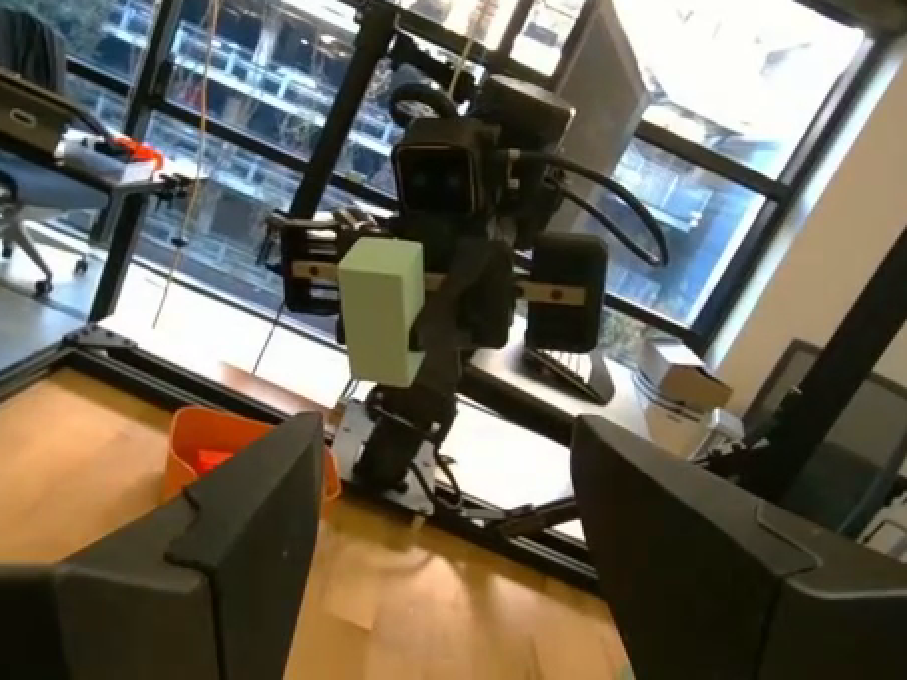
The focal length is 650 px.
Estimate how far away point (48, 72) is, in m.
2.722
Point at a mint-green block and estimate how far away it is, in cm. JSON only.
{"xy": [379, 270], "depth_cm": 28.9}
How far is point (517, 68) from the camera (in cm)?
327.3
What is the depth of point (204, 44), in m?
3.291
